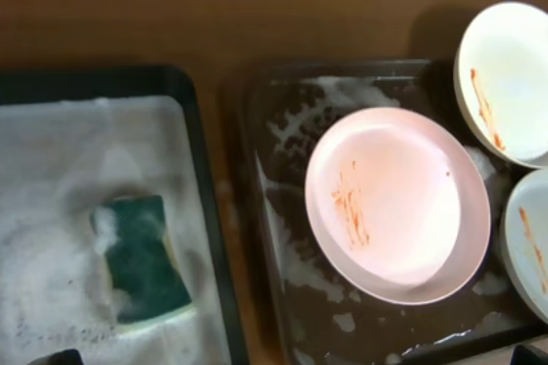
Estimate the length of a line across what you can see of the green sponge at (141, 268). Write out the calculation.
Physical span ≈ 8.8 cm
Edges: (121, 199), (155, 317)
Span in pixels = √((155 - 121)² + (317 - 199)²) = 123 px
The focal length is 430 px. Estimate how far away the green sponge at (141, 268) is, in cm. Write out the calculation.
Distance from the camera = focal length × physical span / span in pixels = 430 × 8.8 / 123 = 30.8 cm
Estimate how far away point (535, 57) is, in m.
0.50
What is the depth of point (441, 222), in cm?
41.8
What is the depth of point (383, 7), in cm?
48.0
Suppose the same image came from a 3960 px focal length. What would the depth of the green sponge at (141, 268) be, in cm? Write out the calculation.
Distance from the camera = focal length × physical span / span in pixels = 3960 × 8.8 / 123 = 283.3 cm
